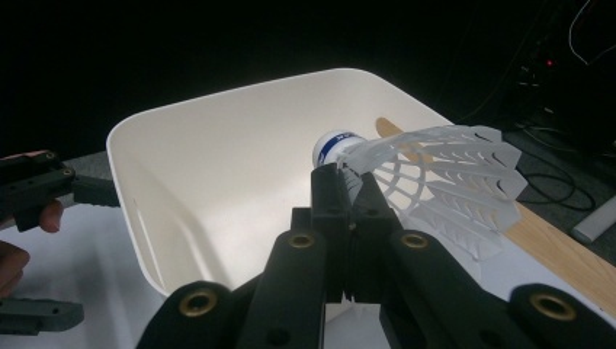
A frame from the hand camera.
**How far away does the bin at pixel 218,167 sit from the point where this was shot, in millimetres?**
~329 millimetres

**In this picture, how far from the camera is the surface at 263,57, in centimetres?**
~129.6 centimetres

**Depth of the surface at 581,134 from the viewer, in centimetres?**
~139.0 centimetres

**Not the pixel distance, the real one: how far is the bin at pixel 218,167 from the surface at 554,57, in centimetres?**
~189.3 centimetres

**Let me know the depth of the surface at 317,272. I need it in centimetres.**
~6.2 centimetres

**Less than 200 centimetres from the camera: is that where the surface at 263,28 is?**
yes

